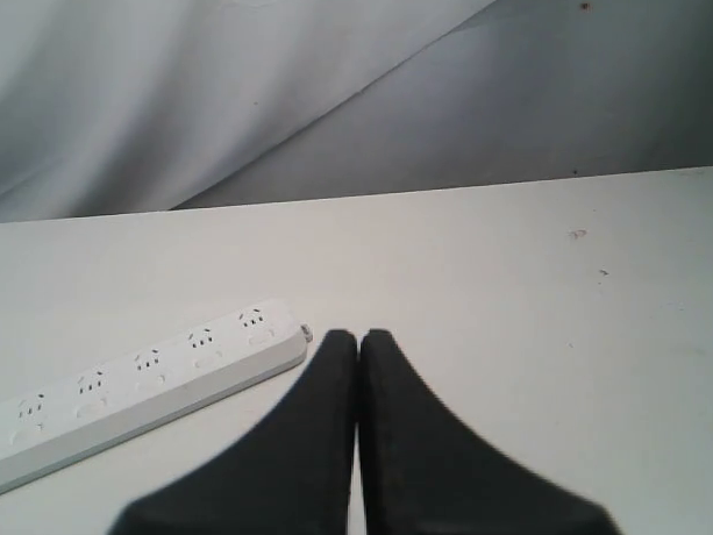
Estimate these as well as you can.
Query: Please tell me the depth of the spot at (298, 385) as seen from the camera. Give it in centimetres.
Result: Roughly 9.3 centimetres.
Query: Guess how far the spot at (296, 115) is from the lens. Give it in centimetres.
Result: I'd estimate 91.3 centimetres.
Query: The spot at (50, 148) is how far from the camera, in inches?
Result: Close to 39.5 inches.
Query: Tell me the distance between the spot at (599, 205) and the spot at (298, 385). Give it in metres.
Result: Estimated: 0.558 metres.
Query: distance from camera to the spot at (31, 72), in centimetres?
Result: It's about 92.7 centimetres away.
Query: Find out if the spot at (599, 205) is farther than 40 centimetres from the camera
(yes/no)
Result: yes
